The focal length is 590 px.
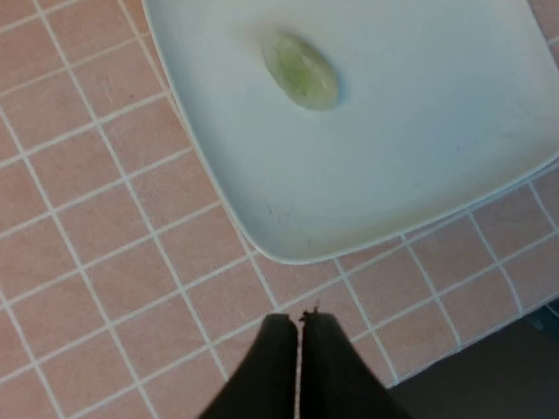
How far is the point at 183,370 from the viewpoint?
0.36 meters

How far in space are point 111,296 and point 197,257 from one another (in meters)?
0.06

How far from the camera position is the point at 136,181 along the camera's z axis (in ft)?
1.20

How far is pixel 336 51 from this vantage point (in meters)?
0.39

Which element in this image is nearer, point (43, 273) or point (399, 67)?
point (43, 273)

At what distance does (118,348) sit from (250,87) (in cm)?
17.9

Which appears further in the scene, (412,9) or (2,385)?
(412,9)

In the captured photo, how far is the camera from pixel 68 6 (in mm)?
371

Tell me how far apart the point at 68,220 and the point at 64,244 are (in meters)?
0.01

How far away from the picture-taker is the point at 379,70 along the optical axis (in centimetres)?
38.9

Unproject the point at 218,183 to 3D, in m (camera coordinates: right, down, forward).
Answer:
(-0.036, -0.015, 0.349)

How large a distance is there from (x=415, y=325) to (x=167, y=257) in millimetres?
163

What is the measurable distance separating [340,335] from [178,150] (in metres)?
0.28

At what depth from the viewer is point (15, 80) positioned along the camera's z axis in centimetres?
36.2

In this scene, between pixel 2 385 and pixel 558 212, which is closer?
pixel 2 385

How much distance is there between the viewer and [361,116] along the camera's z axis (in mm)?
384

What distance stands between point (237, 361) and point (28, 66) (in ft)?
0.72

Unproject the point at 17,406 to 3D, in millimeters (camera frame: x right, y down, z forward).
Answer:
(-151, 114, 345)

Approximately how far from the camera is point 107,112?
367 mm

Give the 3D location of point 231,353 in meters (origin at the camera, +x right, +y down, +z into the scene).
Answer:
(-0.030, 0.089, 0.363)

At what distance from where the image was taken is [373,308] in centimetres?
37.7
